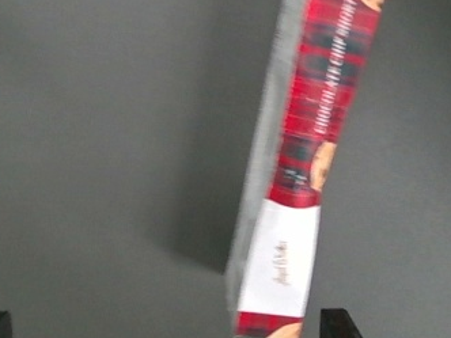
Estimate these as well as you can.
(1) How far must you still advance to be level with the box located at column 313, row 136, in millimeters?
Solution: 126 millimeters
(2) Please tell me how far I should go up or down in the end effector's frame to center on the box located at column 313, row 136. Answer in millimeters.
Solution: Up: 35 millimeters
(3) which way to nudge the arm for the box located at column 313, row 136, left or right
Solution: Right
